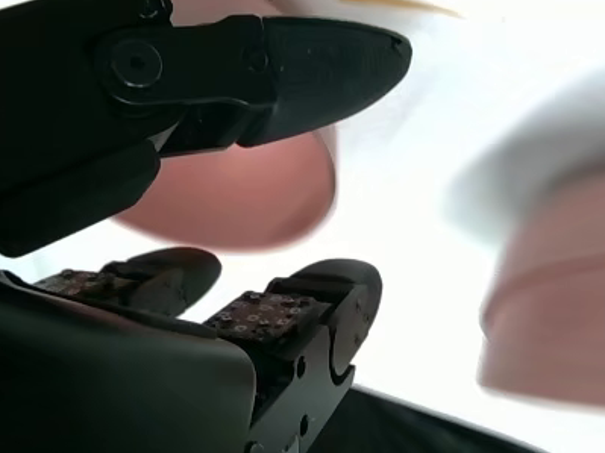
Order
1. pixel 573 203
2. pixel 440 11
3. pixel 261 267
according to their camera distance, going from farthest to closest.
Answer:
pixel 261 267
pixel 573 203
pixel 440 11

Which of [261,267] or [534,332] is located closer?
[534,332]

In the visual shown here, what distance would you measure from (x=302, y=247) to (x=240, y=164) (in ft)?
0.256

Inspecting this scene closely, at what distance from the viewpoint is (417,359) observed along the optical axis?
1.426ft

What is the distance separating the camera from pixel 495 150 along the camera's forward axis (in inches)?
9.57

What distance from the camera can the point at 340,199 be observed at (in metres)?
0.295

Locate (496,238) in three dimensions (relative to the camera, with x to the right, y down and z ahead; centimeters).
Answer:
(9.3, 0.6, 29.2)

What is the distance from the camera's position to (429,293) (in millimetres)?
350

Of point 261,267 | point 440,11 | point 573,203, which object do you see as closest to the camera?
point 440,11

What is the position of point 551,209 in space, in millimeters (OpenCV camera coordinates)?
(99, -7, 245)

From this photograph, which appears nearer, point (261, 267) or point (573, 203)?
point (573, 203)

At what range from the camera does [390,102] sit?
23.4 cm

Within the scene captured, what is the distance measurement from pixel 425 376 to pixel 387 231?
0.635 ft

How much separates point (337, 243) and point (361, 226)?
0.074 ft

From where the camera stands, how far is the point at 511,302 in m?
0.231

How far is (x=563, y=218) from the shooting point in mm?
233

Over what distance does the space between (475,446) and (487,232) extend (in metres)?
0.758

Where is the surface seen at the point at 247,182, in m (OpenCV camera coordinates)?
(-0.024, -0.019, 0.259)

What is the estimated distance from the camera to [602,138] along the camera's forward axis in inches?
8.87

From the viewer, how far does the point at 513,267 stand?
0.775 ft

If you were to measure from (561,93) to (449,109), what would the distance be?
0.039 m

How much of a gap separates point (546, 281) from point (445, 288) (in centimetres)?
12.4
